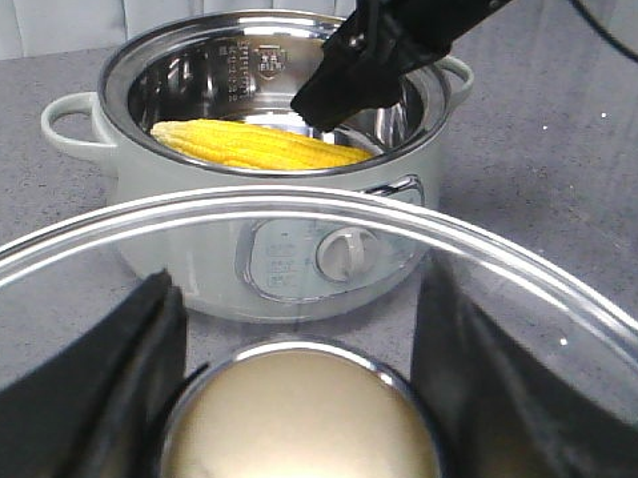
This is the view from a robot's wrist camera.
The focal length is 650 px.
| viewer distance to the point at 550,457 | 7.5cm |
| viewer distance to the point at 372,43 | 35.2cm |
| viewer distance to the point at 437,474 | 9.3cm |
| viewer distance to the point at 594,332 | 17.5cm |
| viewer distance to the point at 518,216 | 55.4cm |
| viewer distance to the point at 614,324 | 16.9cm |
